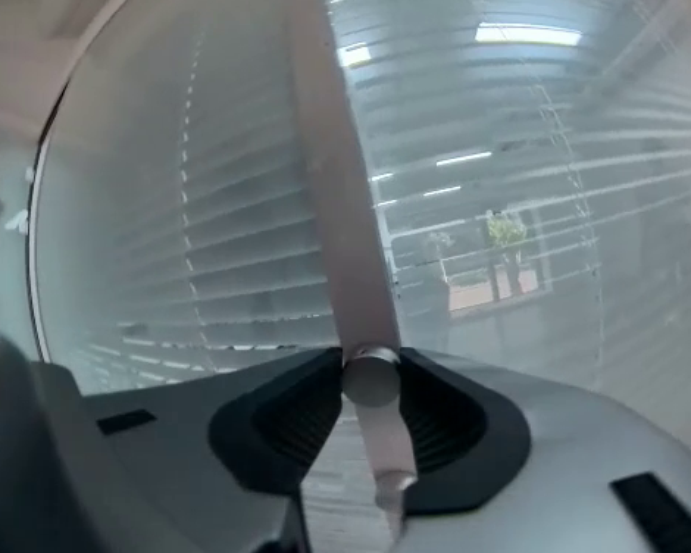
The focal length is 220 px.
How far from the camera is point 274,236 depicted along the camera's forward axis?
0.164 metres

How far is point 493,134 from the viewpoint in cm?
11.8

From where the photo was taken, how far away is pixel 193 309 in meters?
0.195

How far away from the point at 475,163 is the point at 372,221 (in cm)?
9.1

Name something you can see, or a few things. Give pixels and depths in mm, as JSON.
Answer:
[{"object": "small round grey knob", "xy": [369, 380], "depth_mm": 107}]

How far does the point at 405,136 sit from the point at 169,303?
0.268 metres

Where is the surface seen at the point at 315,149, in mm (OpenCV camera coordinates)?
(-18, -69, 109)

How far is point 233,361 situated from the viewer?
0.190 meters

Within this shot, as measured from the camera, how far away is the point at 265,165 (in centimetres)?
16.0

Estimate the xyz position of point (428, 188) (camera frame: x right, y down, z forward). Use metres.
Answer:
(0.055, -0.058, 0.134)

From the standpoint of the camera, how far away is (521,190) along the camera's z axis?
0.118 metres

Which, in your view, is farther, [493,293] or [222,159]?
[222,159]

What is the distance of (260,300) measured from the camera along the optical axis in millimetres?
174

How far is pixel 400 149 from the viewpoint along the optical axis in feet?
0.438

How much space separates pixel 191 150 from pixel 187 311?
0.157m

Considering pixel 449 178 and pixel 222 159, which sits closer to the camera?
pixel 449 178

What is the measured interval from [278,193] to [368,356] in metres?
0.130

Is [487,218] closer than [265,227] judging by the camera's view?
Yes
